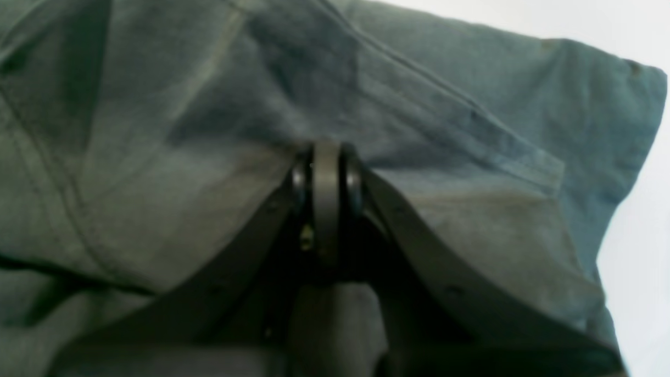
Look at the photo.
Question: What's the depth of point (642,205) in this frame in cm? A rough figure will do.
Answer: ~18 centimetres

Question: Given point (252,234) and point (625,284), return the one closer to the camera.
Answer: point (252,234)

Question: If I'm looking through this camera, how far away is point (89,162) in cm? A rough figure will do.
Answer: ~10 centimetres

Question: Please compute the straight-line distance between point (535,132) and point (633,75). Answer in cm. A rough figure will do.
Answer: ~7 centimetres

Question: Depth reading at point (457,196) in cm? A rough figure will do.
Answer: ~13 centimetres

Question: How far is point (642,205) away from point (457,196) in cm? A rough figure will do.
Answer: ~14 centimetres

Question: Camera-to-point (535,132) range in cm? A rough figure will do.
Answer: ~15 centimetres

